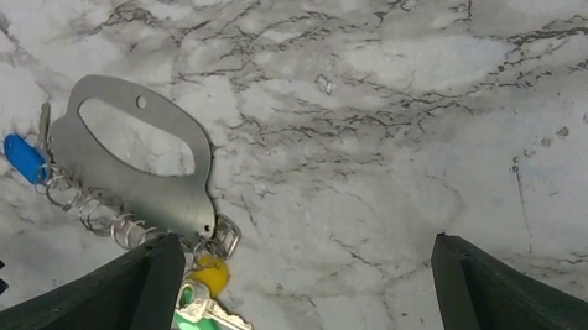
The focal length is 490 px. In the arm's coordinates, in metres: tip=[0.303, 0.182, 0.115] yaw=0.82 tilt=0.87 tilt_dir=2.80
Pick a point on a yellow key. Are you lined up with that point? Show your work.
Yellow key: at (213, 273)
Spot straight below the gripper: (397, 205)
Gap right in the picture ≈ -0.112 m
Gap up in the picture ≈ -0.046 m
Picture right, in the arm's axes = (cos(yaw), sin(yaw)) = (cos(0.82), sin(0.82)) = (0.682, 0.731)
Picture up, in the arm's axes = (-sin(yaw), cos(yaw)) = (-0.731, 0.682)
Move = gap right × picture right + gap up × picture up = -0.112 × (0.682, 0.731) + (-0.046) × (-0.731, 0.682) = (-0.043, -0.113) m
New position = tip + move = (0.303, 0.182) + (-0.043, -0.113) = (0.260, 0.069) m
Distance to move = √((-0.043)² + (-0.113)²) = 0.121 m
Lined up (within 0.02 m)? 0.121 ≥ 0.02, so no
